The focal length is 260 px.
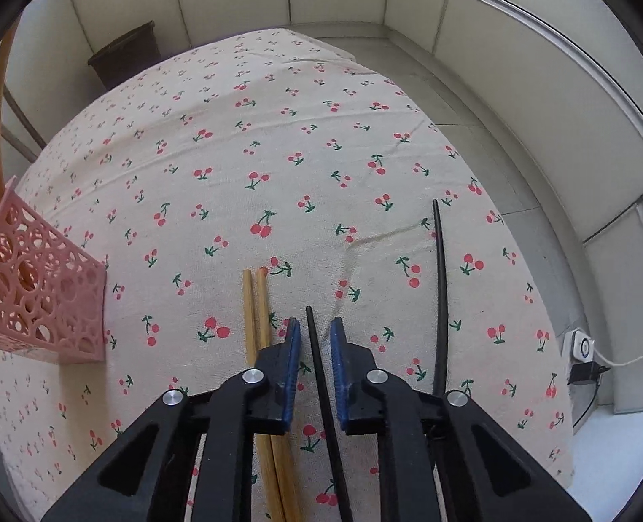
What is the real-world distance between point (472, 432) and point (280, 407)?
5.7cm

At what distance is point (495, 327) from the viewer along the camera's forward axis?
12.2 cm

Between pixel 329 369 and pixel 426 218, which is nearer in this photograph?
pixel 329 369

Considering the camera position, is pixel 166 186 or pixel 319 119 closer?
pixel 166 186

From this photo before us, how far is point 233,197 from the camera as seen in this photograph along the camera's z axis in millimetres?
154

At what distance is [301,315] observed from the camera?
0.13 m

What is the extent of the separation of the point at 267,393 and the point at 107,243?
0.17 m

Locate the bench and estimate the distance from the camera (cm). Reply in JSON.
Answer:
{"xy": [275, 158], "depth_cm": 16.6}

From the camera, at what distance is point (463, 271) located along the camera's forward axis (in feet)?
0.45

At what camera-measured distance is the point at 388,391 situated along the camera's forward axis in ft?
0.23

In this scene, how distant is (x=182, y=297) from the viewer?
12.9 centimetres

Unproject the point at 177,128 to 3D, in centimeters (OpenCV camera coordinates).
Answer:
(-12.5, -11.7, 18.1)

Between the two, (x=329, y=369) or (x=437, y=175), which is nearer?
(x=329, y=369)

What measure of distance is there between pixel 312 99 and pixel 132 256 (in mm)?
189

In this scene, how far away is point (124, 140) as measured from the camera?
0.18 m

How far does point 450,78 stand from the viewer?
2.016 ft

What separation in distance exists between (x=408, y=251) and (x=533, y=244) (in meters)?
0.52

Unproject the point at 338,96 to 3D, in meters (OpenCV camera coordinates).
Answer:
(0.016, -0.147, 0.199)
